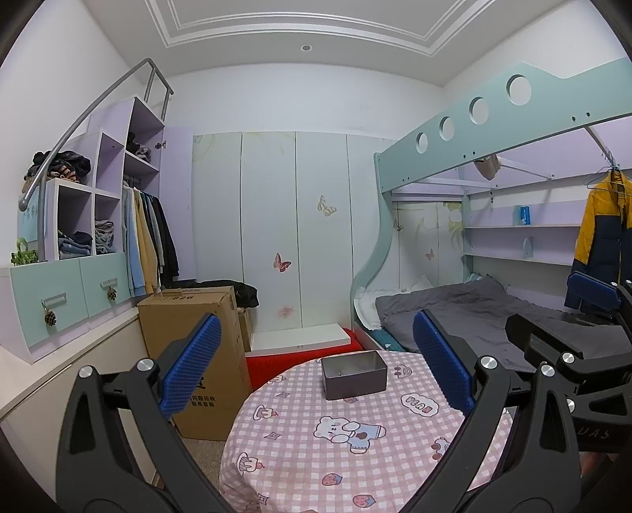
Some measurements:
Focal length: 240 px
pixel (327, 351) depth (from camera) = 1.41 m
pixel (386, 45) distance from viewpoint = 1.45 m
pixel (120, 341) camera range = 0.70 m
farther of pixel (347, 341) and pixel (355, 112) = pixel (355, 112)
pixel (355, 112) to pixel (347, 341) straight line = 1.75 m
